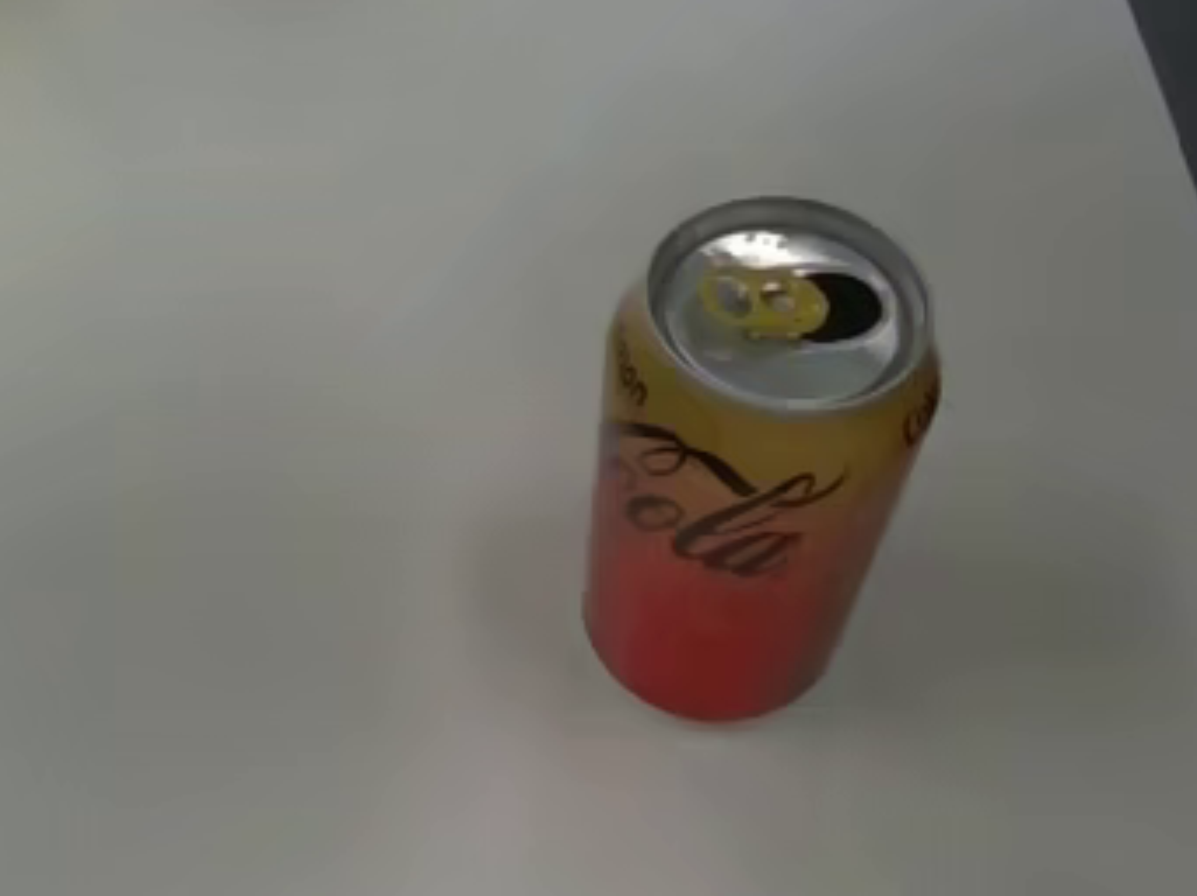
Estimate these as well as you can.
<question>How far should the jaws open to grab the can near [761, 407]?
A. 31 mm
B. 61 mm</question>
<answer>B</answer>
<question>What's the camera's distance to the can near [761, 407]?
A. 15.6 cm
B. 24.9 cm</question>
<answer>B</answer>
